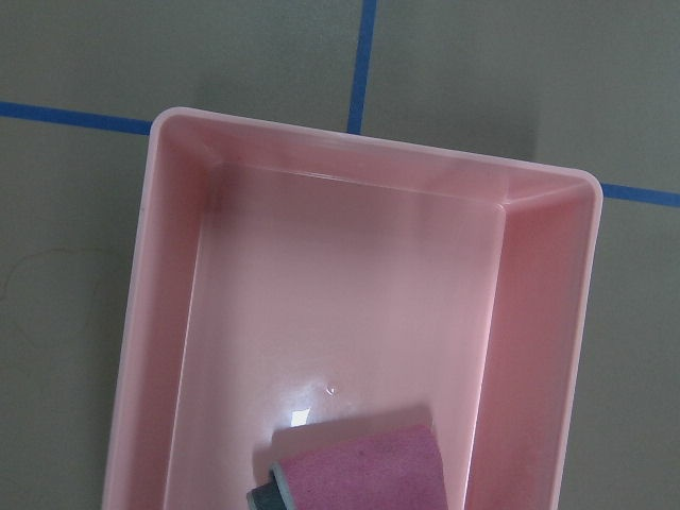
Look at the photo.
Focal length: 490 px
<question>How distant is point x=600, y=91 from point x=329, y=234? (in meters)</question>
<answer>about 0.234 m</answer>
<question>How distant is point x=205, y=321 from point x=412, y=279? (in meters)</question>
<answer>about 0.154 m</answer>
<question>How distant is point x=340, y=391 from point x=111, y=451? (in meters)</question>
<answer>about 0.161 m</answer>
<question>How far into the scene is point x=205, y=321, counting from the camera? (in meters)</question>
<answer>about 0.354 m</answer>
